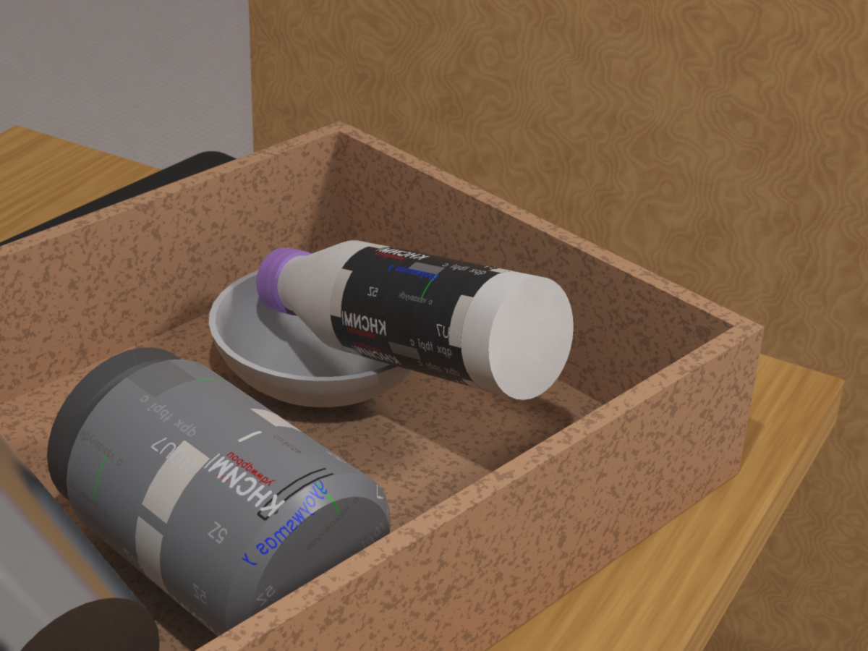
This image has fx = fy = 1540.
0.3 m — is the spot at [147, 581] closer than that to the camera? Nope.
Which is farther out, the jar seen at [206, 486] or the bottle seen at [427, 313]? The bottle.
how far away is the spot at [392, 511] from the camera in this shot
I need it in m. 0.636 m.
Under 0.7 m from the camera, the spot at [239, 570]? Yep.
